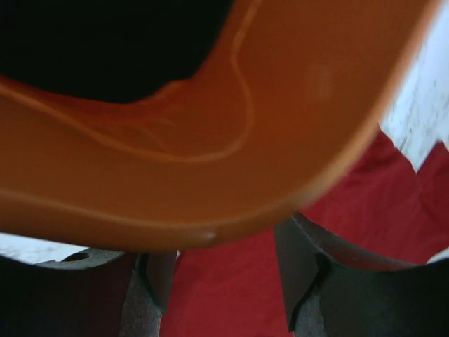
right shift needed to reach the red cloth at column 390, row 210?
yes

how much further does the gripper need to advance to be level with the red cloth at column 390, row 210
It's 0.165 m.

